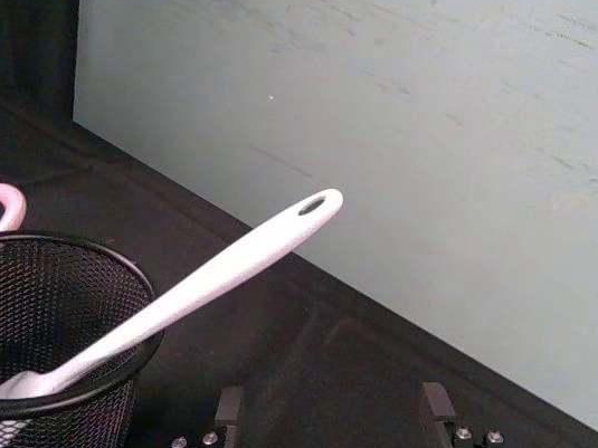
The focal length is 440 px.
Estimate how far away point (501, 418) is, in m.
0.34
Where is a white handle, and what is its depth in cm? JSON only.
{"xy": [278, 236], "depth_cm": 14.5}
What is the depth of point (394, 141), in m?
0.65
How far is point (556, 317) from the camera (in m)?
0.64
